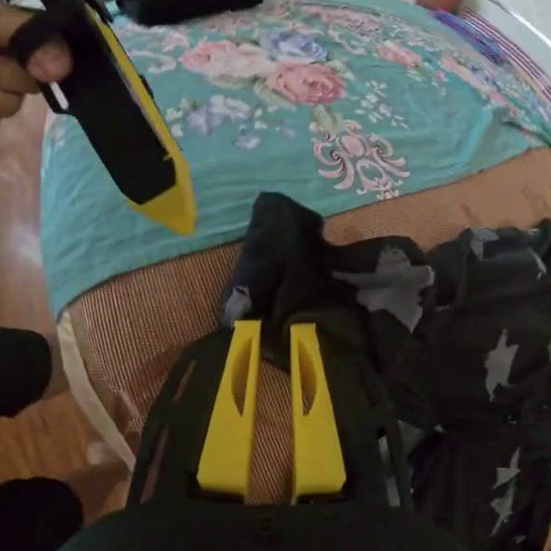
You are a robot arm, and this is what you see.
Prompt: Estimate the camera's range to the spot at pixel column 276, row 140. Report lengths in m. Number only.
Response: 0.274

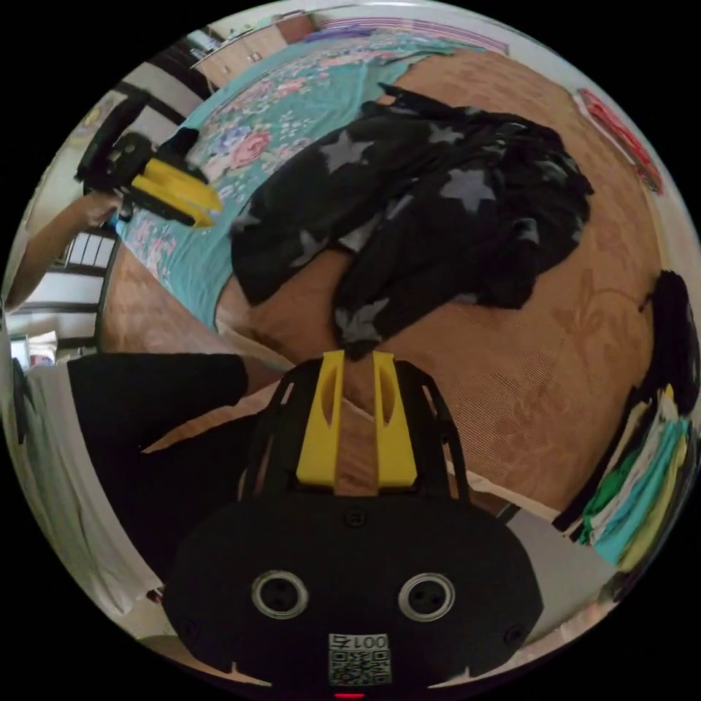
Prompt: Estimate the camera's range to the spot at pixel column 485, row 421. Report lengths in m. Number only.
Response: 0.224

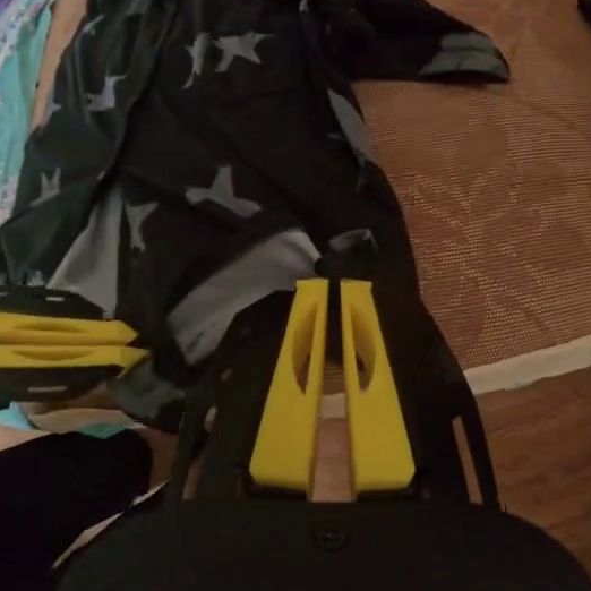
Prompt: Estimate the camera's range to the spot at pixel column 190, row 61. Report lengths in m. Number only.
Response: 0.267

